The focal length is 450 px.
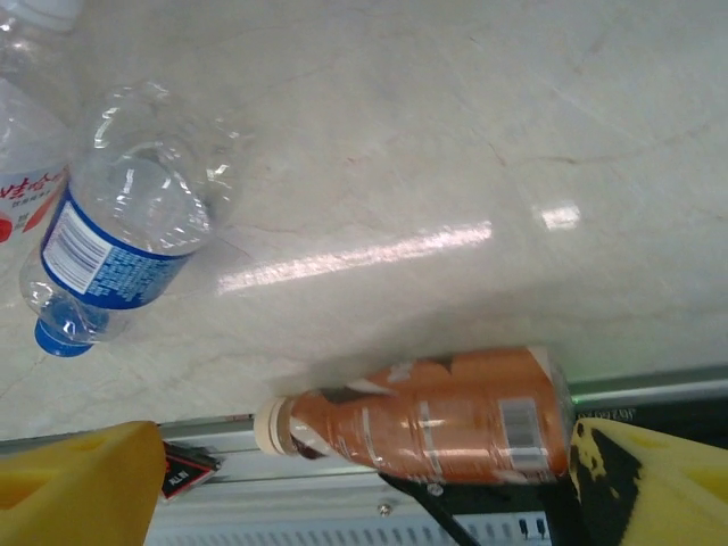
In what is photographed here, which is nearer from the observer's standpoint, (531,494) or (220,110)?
(220,110)

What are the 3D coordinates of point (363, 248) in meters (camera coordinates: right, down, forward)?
(0.002, -0.012, 0.216)

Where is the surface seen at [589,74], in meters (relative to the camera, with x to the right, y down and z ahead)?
(0.087, -0.075, 0.167)

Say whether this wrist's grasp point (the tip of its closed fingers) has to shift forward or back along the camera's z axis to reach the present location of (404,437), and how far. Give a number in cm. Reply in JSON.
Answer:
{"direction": "forward", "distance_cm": 10.3}

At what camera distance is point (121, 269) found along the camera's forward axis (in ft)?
0.58

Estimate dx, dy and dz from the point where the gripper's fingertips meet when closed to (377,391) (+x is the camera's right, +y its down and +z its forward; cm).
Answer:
(0.7, 2.0, 11.6)

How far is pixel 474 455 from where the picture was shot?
7.24 inches

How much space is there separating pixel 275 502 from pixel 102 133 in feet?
0.85

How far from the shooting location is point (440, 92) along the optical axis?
0.583 feet

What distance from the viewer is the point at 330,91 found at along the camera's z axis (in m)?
0.18

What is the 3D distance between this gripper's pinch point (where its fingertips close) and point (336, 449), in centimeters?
14.1

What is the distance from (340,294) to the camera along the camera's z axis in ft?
0.75

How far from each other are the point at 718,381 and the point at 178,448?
321mm

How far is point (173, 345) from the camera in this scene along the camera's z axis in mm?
265

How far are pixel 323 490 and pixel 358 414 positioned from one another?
12.4 centimetres

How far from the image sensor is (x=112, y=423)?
31.0cm

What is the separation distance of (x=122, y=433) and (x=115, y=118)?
0.526ft

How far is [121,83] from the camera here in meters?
0.20

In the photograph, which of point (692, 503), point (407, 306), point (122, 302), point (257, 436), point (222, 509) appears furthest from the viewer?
point (222, 509)

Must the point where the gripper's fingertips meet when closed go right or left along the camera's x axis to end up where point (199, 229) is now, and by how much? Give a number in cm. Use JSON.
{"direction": "left", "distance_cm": 6.7}

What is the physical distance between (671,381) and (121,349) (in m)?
0.31

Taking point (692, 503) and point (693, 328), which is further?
point (693, 328)

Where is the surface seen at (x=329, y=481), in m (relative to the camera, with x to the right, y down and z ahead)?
(-0.020, 0.138, 0.296)

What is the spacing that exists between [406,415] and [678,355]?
139mm

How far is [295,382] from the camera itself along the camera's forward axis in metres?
0.26

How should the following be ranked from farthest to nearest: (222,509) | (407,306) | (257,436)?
1. (222,509)
2. (257,436)
3. (407,306)
